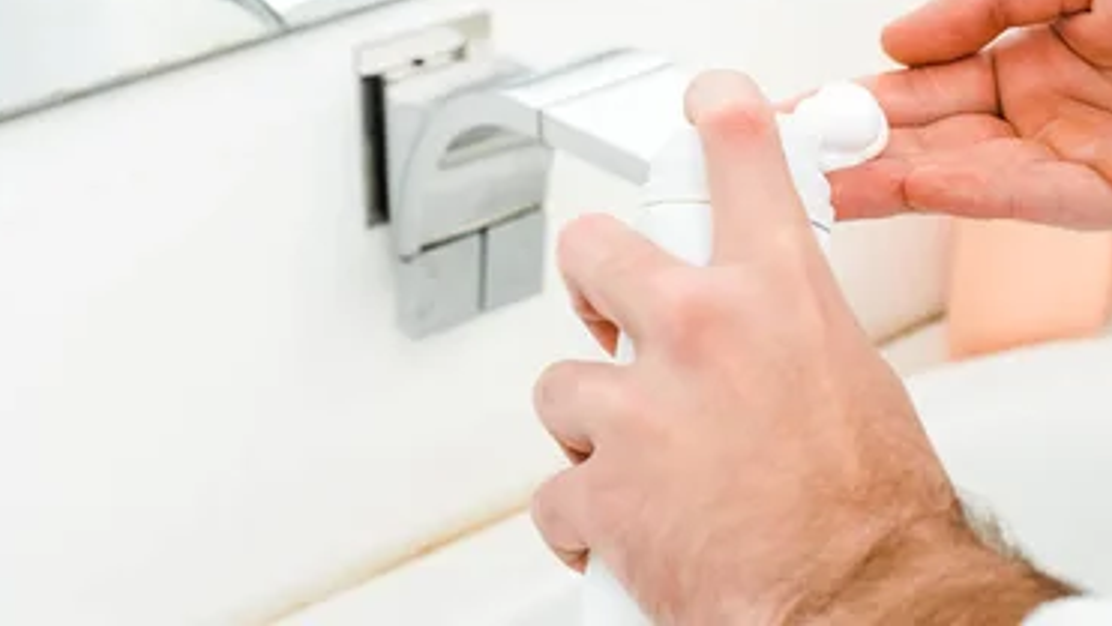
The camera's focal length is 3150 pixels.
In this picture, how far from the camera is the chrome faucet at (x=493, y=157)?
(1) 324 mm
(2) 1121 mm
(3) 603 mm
(2)
